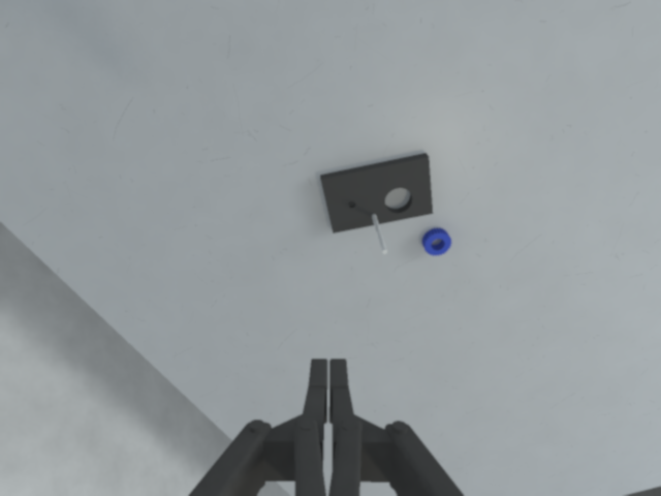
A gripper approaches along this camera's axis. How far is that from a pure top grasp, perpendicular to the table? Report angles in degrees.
32°.
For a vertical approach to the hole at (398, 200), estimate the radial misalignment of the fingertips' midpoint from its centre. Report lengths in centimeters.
8 cm.
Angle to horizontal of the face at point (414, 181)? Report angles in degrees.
0°.
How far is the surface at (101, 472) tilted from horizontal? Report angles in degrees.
90°.
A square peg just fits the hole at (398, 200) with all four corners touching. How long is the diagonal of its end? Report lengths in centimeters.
3 cm.
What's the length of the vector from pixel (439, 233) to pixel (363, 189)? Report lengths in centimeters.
9 cm.
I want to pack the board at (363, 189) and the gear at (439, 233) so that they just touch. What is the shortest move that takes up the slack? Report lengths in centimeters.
2 cm.
